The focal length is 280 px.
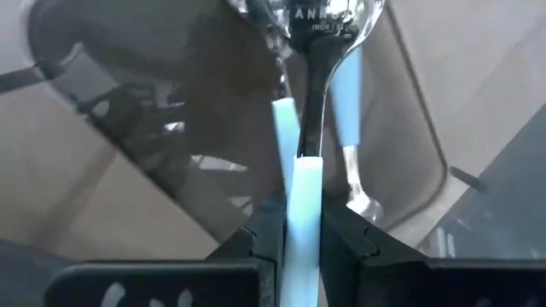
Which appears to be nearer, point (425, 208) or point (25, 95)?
point (25, 95)

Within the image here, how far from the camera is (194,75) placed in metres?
0.11

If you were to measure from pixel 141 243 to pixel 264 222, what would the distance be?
8.6cm

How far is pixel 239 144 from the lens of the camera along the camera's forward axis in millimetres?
124

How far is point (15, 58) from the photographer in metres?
0.09

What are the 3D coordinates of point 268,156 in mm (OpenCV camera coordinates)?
(-3, 0, 130)

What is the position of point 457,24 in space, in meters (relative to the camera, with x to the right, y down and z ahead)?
(0.087, -0.062, 0.129)

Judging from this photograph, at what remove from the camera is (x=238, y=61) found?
11.0 centimetres

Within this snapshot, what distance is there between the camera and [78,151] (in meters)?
0.11

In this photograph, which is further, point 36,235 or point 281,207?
point 36,235

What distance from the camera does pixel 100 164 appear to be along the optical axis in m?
0.11

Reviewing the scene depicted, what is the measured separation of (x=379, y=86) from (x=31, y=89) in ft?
0.46

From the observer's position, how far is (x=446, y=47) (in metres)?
0.13

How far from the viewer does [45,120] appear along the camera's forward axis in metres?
0.10

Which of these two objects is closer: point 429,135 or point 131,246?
point 131,246

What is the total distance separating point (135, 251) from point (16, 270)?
4.8 cm

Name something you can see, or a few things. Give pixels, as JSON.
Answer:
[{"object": "metal-bowled spoon", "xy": [304, 184]}]

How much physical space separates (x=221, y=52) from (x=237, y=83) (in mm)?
14
